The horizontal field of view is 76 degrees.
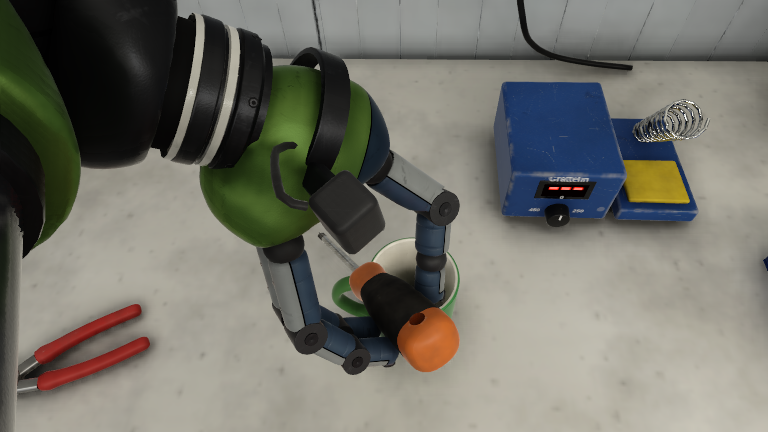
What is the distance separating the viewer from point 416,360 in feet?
0.83

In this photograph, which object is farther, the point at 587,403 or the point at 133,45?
the point at 587,403

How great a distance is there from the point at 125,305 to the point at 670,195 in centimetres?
60.2

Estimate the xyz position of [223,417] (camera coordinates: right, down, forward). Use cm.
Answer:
(-14.9, 18.7, 45.3)

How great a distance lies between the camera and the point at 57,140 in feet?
0.39

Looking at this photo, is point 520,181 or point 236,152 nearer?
point 236,152

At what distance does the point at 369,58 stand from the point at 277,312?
0.59m

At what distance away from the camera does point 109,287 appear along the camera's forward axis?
537mm

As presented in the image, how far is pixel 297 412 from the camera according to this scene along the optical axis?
45.3 cm

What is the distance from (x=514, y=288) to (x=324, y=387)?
0.719ft

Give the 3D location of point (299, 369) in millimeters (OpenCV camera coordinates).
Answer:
(-82, 150, 476)

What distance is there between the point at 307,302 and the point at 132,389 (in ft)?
1.11

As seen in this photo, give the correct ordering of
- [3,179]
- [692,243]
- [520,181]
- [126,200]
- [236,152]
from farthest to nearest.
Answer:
[126,200], [692,243], [520,181], [236,152], [3,179]

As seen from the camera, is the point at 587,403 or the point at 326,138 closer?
the point at 326,138

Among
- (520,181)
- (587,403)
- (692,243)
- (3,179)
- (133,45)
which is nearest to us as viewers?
(3,179)

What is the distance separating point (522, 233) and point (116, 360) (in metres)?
0.44

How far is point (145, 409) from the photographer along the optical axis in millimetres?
460

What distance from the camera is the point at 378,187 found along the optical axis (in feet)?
0.81

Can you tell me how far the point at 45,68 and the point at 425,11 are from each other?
25.27 inches

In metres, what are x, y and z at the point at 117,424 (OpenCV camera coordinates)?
(-0.247, 0.193, 0.453)

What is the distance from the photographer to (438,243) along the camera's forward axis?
0.28 meters

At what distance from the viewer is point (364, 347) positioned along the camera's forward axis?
0.865 feet

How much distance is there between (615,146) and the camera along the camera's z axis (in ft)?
1.68
